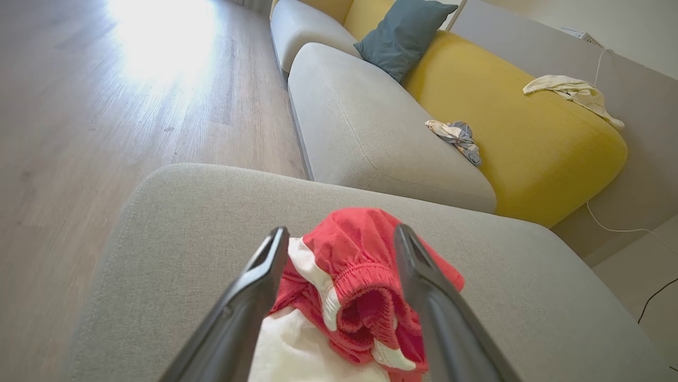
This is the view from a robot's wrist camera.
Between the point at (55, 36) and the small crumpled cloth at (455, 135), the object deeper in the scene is the point at (55, 36).
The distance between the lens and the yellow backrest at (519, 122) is 85.1 cm.
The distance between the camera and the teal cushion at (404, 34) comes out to 128.0 cm.
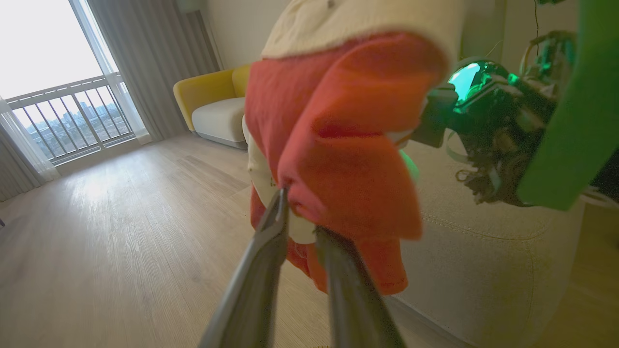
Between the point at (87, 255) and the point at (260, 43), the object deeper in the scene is the point at (260, 43).
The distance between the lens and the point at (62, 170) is 258.2 cm.
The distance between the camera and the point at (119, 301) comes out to 80.9 cm.
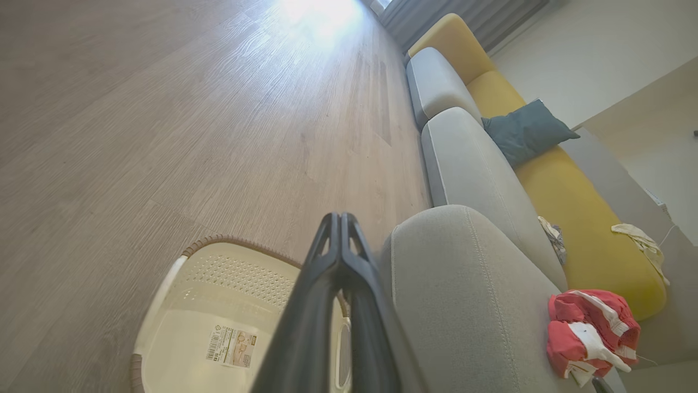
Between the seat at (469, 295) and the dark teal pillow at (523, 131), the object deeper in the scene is the dark teal pillow.
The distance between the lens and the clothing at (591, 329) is 44.9 cm.
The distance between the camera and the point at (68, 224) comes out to 39.3 cm.
